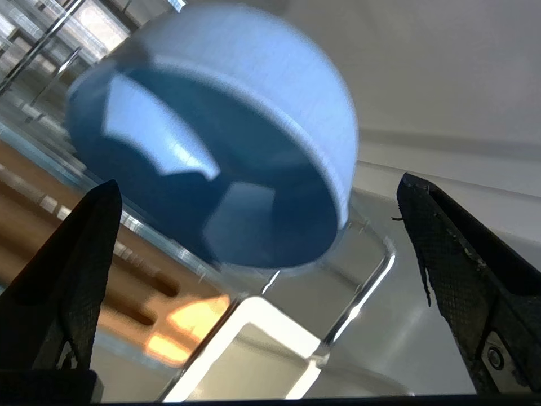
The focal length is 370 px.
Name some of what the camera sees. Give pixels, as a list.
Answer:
- blue-grey bowl (225, 140)

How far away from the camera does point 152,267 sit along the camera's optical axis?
0.162 meters

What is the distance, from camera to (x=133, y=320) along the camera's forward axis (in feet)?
0.541

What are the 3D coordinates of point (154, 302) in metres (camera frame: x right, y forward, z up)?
(-0.054, 0.166, -0.046)

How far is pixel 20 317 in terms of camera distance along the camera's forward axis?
2.43 inches

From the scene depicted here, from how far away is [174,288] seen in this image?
168 mm

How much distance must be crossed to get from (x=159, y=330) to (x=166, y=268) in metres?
0.032

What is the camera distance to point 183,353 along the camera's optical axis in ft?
0.583

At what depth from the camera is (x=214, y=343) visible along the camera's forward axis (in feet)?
0.591

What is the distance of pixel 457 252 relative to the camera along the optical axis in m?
0.089

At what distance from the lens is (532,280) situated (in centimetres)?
7.9

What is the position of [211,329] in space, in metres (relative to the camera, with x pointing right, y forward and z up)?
(-0.030, 0.178, -0.063)
